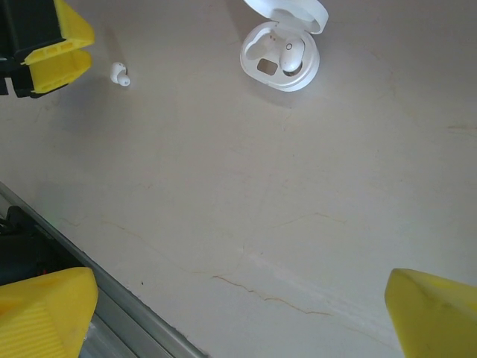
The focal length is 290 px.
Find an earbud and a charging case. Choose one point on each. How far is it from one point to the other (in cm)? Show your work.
Earbud: at (294, 50), depth ≈ 18.6 cm
Charging case: at (295, 19), depth ≈ 18.8 cm
Gap in the image plane ≈ 2.1 cm
Depth gap = 18.8 - 18.6 = 0.2 cm
Straight-line distance = √(gap in the image plane² + depth gap²) = √(2.1² + 0.2²) = 2.1 cm
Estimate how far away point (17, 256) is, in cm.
33.9
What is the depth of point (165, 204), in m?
0.271
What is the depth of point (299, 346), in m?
0.198
